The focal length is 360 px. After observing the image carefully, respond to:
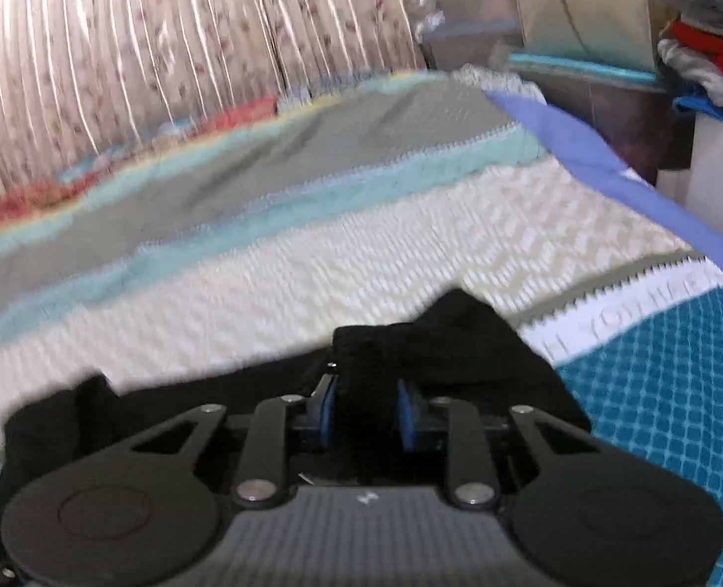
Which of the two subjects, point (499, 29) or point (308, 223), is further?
point (499, 29)

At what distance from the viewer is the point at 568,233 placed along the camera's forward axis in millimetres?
315

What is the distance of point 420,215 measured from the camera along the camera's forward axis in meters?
0.421

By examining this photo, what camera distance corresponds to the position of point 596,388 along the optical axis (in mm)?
183

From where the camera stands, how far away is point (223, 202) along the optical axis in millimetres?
564

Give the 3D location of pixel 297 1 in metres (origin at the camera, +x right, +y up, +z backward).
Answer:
(-0.226, 1.011, -0.969)

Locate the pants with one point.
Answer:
[473, 344]

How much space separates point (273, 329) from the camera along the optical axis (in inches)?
12.50

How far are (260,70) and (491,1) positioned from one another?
2.698ft

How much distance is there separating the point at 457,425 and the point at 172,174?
0.759 metres

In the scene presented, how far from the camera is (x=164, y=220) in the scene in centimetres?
58.6

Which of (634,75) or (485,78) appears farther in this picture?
(485,78)

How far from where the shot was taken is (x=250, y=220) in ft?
1.732

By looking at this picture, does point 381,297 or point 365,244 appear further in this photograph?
point 365,244

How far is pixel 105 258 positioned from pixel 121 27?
1.012m

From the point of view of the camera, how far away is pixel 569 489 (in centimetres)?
5.0

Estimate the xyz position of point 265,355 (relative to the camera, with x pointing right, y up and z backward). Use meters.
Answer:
(-0.079, -0.051, -0.293)

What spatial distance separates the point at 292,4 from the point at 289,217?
1.014 metres
